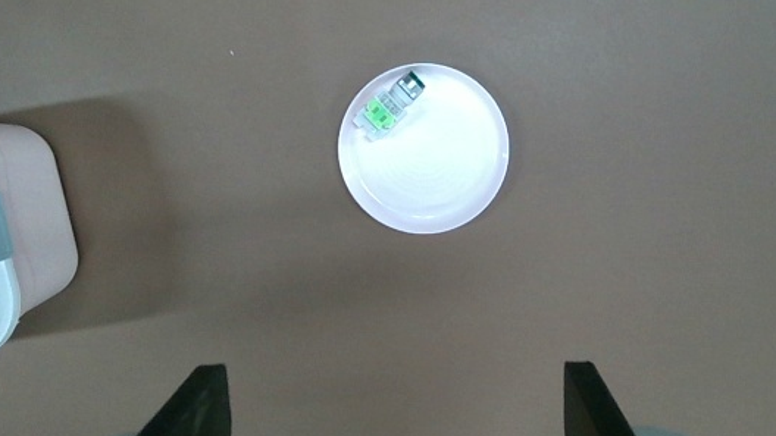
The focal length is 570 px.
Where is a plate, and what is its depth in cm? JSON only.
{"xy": [425, 178], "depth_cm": 63.2}
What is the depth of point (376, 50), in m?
0.622
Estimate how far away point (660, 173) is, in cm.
62.9
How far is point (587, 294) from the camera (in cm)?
64.4
